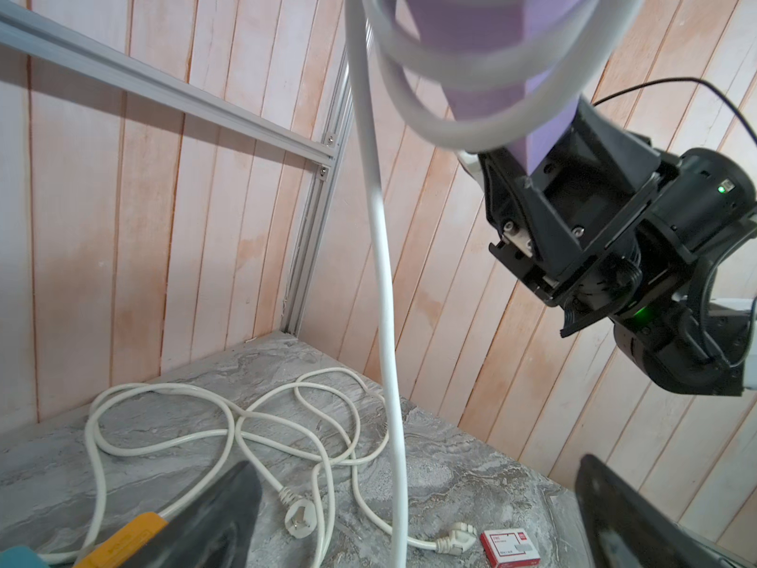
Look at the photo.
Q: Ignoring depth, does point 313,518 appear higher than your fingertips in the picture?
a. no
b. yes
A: a.
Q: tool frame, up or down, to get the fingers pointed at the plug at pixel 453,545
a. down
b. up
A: a.
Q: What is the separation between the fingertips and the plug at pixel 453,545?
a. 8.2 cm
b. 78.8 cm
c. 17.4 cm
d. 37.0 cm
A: d.
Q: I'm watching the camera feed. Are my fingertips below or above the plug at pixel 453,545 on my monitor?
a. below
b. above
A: b.
